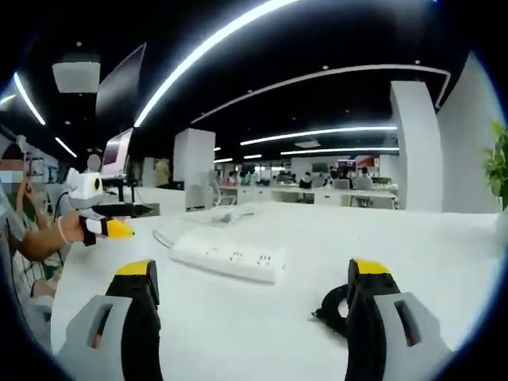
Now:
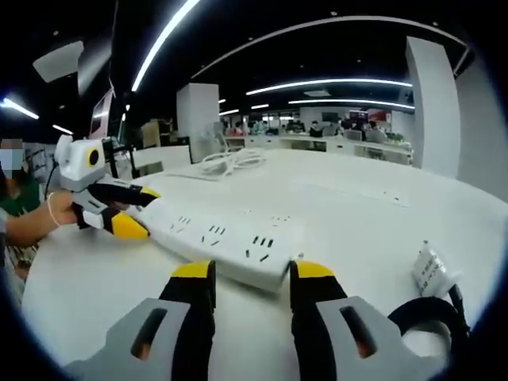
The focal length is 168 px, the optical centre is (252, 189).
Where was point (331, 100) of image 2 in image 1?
[321, 150]
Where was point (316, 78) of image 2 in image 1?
[307, 129]
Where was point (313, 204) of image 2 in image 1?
[297, 244]
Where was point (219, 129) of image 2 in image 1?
[213, 178]
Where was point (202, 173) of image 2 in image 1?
[212, 221]
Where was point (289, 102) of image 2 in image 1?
[281, 153]
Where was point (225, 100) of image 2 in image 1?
[220, 148]
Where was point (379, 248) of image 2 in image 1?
[337, 266]
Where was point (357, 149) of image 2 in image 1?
[344, 198]
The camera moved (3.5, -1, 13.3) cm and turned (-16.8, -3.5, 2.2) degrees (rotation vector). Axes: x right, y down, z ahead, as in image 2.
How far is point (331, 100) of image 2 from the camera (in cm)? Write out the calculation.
Same point in image 1: (321, 150)
Lens distortion: too large to triangulate
Depth ≈ 408.1 cm
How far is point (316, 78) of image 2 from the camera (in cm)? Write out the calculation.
Same point in image 1: (307, 129)
Lens distortion: too large to triangulate
Depth ≈ 352.7 cm
